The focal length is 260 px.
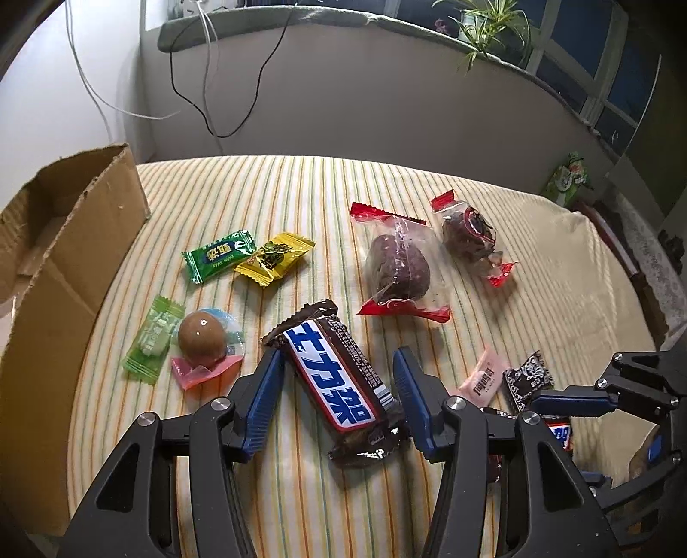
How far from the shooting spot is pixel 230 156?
0.738ft

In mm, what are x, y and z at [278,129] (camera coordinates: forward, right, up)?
(491, -132, 337)

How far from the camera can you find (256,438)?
74 mm

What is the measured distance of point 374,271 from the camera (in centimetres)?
14.7

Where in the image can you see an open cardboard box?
[65,258]

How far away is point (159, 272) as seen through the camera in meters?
0.14

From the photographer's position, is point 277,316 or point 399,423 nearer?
point 399,423

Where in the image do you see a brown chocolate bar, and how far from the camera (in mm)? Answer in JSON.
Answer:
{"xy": [335, 378], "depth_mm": 105}

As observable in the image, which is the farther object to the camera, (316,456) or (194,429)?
(316,456)

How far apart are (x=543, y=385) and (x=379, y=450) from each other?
0.386 feet

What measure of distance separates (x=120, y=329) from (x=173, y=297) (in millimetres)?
41

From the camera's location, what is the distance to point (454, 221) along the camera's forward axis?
0.568 feet

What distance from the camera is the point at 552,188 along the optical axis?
0.64 metres

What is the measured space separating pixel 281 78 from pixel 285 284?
0.48 m

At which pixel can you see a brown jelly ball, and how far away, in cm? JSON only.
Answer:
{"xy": [202, 341], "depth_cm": 11.0}

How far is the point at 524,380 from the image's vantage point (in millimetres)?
125

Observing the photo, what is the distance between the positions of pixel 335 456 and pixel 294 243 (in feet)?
0.40

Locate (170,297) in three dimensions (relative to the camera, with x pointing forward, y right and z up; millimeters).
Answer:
(132, -99, -7)

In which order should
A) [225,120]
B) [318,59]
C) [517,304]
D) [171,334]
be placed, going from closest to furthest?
[171,334], [517,304], [318,59], [225,120]

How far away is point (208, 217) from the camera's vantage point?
172mm
